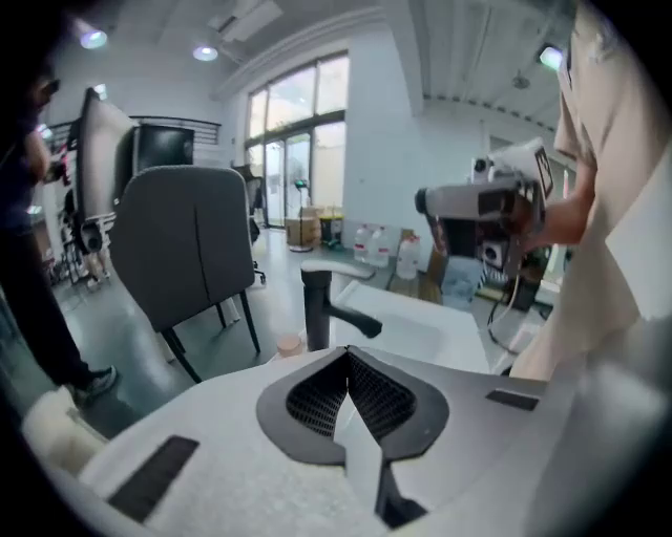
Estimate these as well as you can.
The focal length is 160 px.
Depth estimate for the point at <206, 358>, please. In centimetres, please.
65.3 cm, roughly.

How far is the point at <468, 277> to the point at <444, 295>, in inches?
Close to 15.5 in.

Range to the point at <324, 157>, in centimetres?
Estimated at 291.1 cm.

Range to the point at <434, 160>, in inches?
Looks like 77.6 in.

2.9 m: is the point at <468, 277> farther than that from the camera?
No.

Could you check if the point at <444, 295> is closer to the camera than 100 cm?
No.

